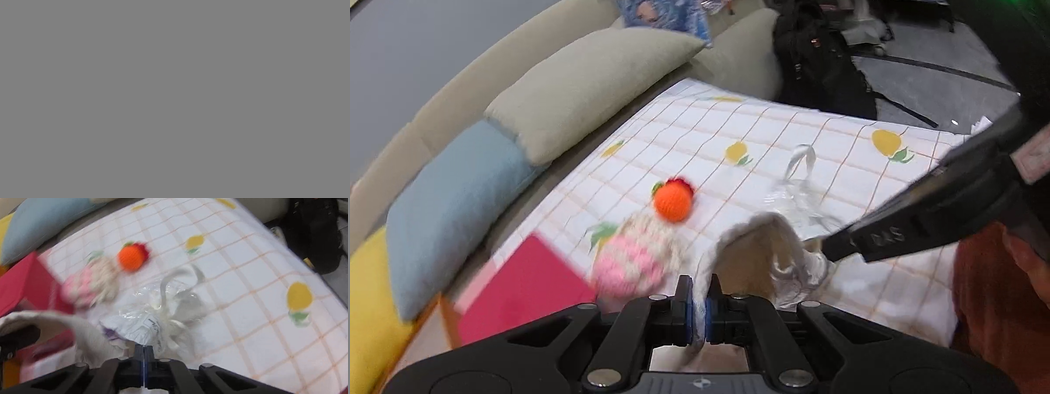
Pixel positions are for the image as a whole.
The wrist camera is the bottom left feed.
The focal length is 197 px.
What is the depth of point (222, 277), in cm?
25.7
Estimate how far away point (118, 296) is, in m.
0.31
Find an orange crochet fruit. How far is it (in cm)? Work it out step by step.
Pixel: (130, 258)
Opposite edges: (120, 268), (145, 245)
Size in the image = sqrt((145 - 120)^2 + (268 - 245)^2) = 34 px
Physical size: about 5.7 cm
Distance from the camera = focal length * physical size / size in the image = 197 * 5.7 / 34 = 33.0 cm
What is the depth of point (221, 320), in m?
0.22
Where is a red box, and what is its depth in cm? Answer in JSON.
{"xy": [18, 284], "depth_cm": 22.5}
